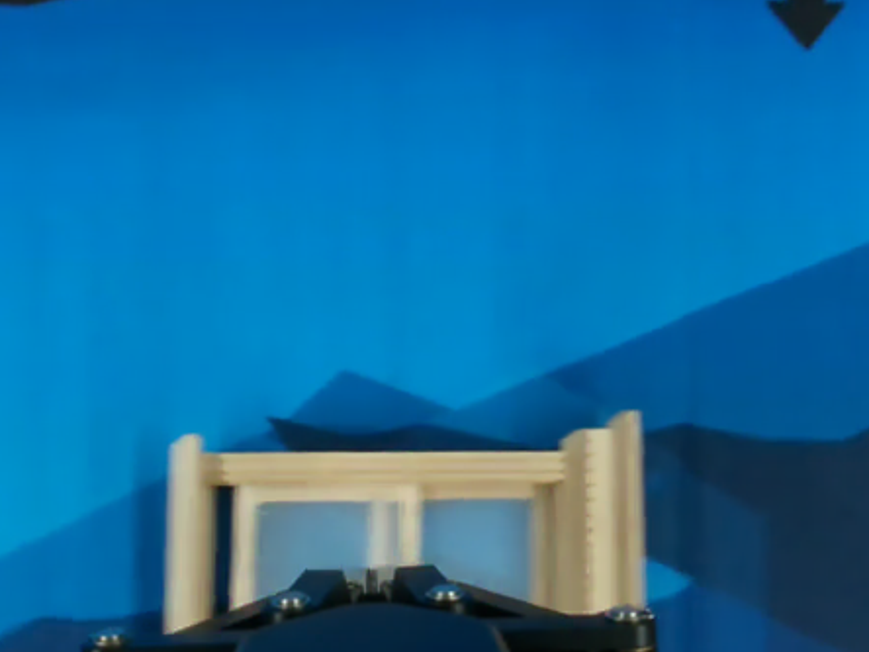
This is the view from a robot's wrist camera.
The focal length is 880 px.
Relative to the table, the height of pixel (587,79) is 0.0 centimeters.
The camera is 29.7 centimeters above the table.
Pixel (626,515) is 2.4 centimeters above the table.
